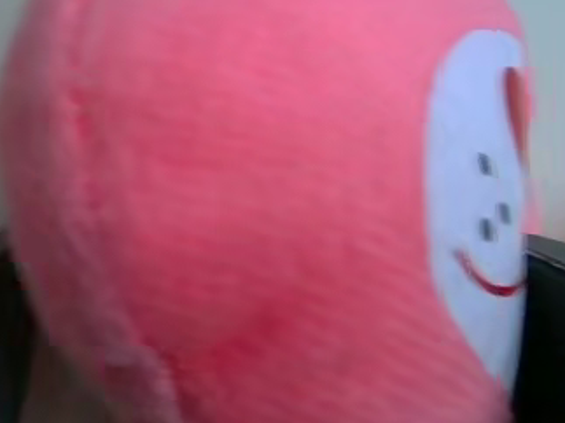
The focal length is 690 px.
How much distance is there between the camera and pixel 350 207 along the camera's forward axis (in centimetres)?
6.2

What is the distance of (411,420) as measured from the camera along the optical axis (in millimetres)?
64

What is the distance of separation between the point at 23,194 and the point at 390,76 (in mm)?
37

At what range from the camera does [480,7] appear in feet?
0.278

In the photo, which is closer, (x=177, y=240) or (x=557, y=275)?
(x=177, y=240)

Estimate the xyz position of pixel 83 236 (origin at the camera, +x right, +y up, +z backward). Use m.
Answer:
(-0.017, -0.002, -0.057)

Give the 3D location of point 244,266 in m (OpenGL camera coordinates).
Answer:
(-0.003, -0.005, -0.059)

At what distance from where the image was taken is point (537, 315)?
0.082 metres

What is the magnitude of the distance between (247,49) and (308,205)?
0.015m

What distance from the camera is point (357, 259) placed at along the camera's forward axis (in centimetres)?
6.2

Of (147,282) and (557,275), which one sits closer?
(147,282)

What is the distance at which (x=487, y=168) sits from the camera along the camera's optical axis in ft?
0.248

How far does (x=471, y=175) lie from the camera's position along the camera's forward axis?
7.3cm

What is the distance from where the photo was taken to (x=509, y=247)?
0.078m

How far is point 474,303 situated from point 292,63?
1.17 inches

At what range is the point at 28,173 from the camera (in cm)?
5.9

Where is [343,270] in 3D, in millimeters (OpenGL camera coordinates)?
(5, -5, -61)

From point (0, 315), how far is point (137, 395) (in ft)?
0.075
